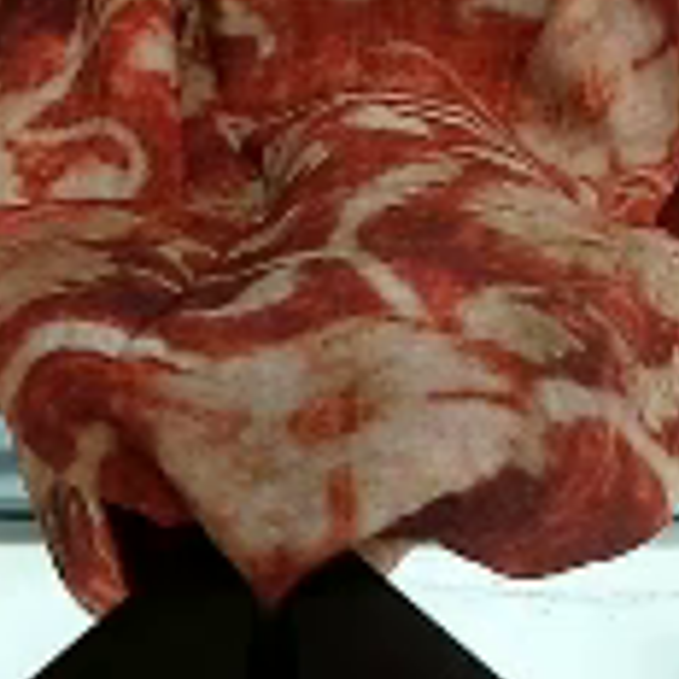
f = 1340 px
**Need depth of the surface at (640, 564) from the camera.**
40.9cm.

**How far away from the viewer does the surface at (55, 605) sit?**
Close to 43.4cm.

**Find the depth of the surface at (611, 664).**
I'd estimate 41.9cm.

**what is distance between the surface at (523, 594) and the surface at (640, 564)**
I get 3.6cm.

